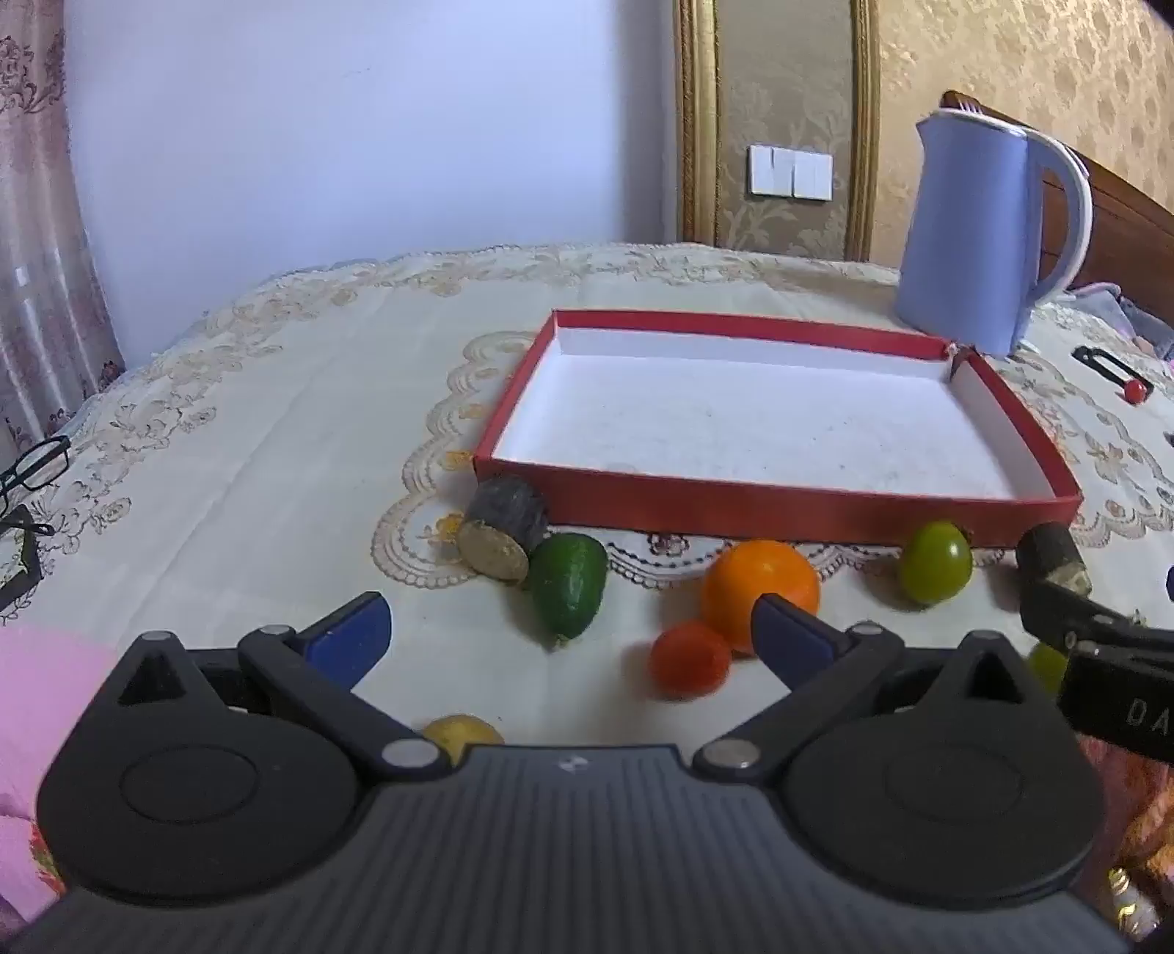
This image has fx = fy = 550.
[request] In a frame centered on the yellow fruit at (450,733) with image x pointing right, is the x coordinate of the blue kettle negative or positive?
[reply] Positive.
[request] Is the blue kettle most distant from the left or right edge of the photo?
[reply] Left.
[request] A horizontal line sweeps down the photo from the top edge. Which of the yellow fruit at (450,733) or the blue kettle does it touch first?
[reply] The blue kettle.
